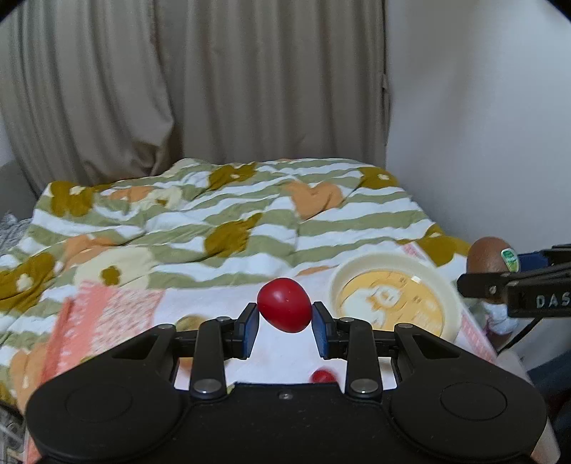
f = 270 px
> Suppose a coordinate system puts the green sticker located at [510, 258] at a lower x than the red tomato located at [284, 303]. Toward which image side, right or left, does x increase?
Left.
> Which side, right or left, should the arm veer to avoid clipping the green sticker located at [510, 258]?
Left.
